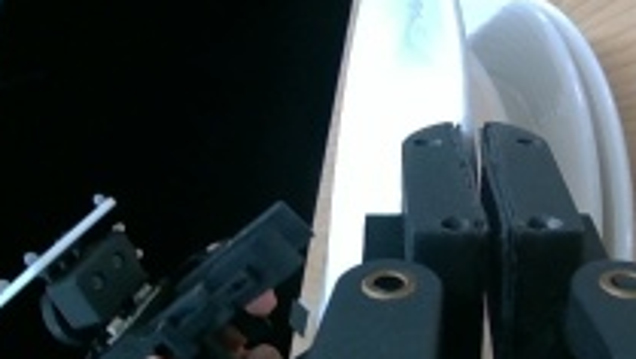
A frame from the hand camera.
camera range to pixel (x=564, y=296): 7.6 cm
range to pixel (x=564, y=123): 17.9 cm
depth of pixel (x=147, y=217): 121.1 cm
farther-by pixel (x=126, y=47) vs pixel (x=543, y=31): 101.8 cm
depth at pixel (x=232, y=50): 126.0 cm
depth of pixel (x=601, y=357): 6.1 cm
